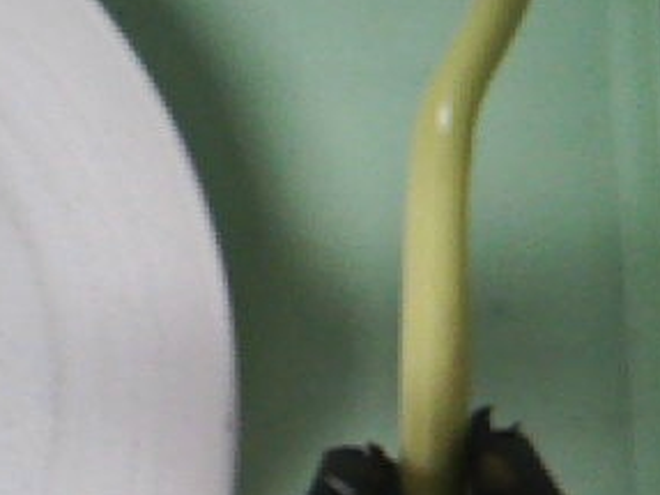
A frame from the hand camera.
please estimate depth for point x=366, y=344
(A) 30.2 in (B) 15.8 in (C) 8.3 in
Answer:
(C)
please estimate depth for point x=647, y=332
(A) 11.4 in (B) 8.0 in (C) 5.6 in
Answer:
(B)
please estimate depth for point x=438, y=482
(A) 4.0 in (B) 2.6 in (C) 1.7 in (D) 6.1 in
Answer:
(A)
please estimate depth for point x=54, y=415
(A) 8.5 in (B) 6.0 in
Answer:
(A)
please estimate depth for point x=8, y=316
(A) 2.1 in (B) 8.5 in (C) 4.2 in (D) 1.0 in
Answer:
(B)
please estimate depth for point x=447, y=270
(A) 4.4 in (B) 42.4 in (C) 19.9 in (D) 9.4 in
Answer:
(A)
